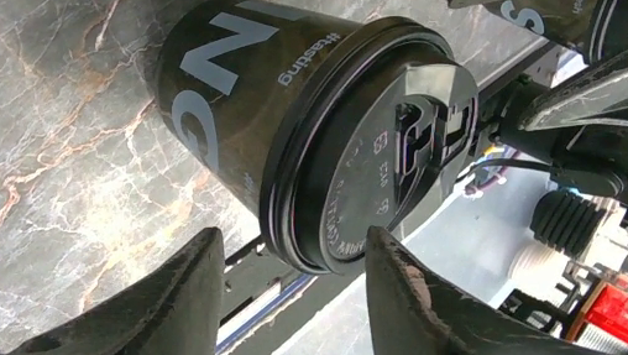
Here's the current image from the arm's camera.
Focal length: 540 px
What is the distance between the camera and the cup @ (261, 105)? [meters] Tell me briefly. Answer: The range from the camera to the cup @ (261, 105) is 0.160m.
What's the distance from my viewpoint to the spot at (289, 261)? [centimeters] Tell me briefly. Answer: The distance from the camera to the spot at (289, 261) is 16.2cm.
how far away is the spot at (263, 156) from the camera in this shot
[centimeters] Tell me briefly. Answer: In camera coordinates, the spot at (263, 156) has a depth of 15.5cm.
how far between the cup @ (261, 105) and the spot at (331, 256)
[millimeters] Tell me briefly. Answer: The actual distance between the cup @ (261, 105) and the spot at (331, 256) is close to 50mm.
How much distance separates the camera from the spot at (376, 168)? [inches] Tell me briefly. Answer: The distance between the lens and the spot at (376, 168) is 6.5in.
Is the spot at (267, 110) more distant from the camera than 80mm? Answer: yes
